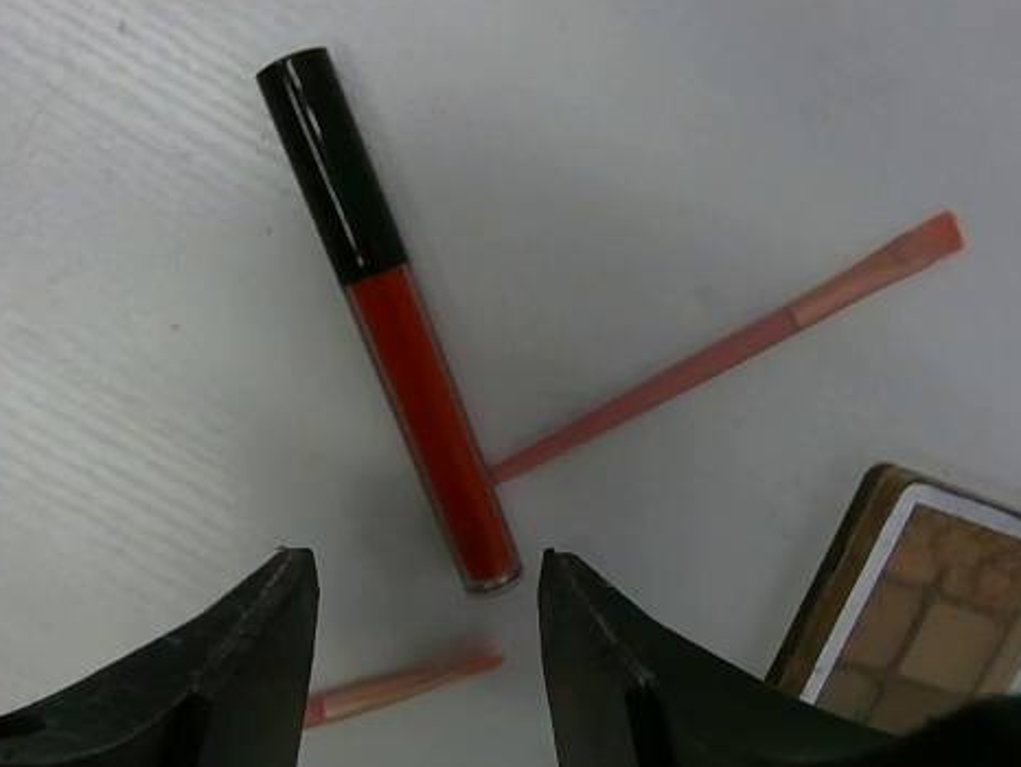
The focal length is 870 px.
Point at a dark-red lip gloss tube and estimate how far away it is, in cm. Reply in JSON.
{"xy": [303, 90], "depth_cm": 14.1}
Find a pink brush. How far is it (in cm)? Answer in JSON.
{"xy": [936, 239], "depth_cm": 16.7}
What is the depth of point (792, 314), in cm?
16.8
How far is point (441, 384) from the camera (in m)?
0.16
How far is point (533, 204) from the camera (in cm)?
15.9
